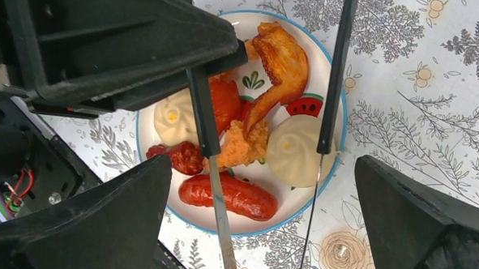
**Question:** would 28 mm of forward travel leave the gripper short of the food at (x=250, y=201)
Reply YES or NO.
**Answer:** YES

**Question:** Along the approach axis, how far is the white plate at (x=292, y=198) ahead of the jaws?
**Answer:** 57 mm

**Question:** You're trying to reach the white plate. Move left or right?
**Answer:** Right

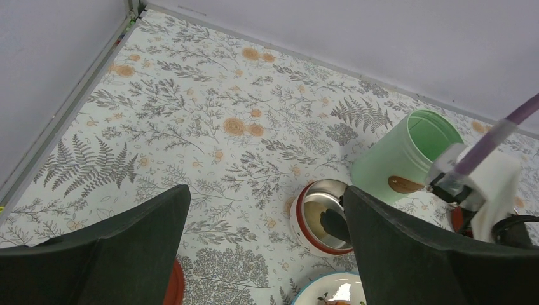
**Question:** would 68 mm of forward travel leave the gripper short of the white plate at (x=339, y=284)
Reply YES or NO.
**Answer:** NO

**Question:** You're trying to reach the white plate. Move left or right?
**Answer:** Right

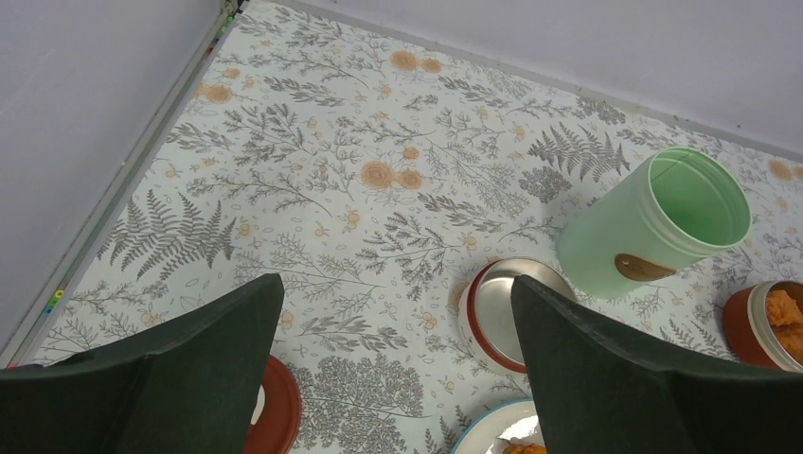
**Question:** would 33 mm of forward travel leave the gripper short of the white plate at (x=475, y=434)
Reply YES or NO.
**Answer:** NO

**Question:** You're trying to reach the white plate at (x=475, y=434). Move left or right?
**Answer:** Right

